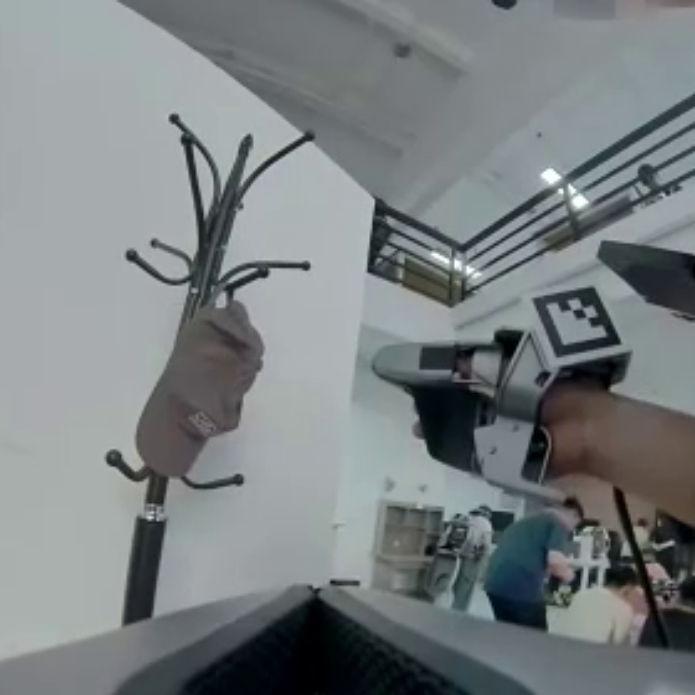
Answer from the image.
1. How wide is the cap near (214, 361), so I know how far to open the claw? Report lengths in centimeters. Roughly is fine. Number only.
12
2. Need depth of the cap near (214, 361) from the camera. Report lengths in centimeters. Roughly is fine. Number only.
51
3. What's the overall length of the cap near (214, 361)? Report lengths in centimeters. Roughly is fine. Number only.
27
